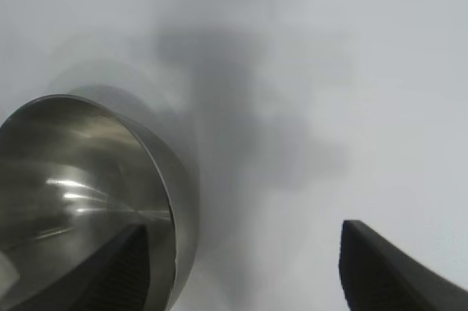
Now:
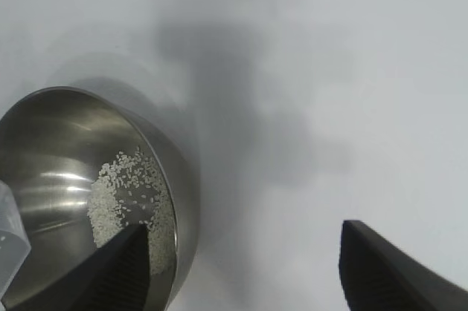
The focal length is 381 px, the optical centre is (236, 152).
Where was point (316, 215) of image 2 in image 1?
[315, 219]
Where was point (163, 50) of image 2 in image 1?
[161, 56]
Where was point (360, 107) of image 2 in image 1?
[358, 110]
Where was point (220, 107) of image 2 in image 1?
[218, 112]
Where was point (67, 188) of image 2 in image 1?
[65, 195]
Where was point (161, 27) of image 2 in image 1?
[158, 33]
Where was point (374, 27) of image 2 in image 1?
[370, 31]
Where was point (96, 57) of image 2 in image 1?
[94, 64]
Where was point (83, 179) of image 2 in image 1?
[82, 186]
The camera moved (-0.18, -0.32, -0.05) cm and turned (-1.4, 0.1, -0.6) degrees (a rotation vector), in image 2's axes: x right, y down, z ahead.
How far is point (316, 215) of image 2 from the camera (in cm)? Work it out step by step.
Same point in image 1: (315, 219)
Lens distortion: small
Corrected for the turn = (315, 219) rotated by (1.4, -0.1, 0.6) degrees = (313, 210)
Parallax in y = 210 − 215 = -5 px, too small to triangulate
Estimated depth ≈ 25.6 cm
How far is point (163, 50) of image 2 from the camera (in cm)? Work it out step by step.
Same point in image 1: (161, 56)
Lens distortion: small
Corrected for the turn = (161, 56) rotated by (1.4, -0.1, 0.6) degrees = (161, 45)
Parallax in y = 45 − 50 = -5 px, too small to triangulate
Estimated depth ≈ 29.2 cm
